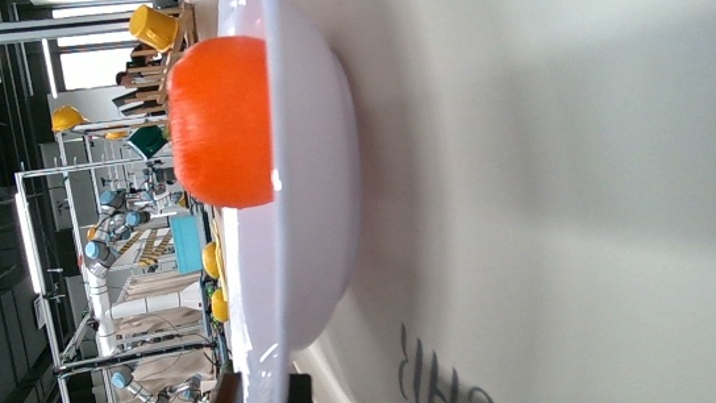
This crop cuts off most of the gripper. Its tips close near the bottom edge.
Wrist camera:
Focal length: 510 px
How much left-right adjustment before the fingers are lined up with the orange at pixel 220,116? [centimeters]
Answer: 1.8 centimeters left
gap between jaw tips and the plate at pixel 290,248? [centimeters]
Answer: 6.6 centimeters
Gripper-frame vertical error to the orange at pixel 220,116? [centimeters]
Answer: 9.3 centimeters up
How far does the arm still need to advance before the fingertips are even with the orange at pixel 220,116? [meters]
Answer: 0.039 meters
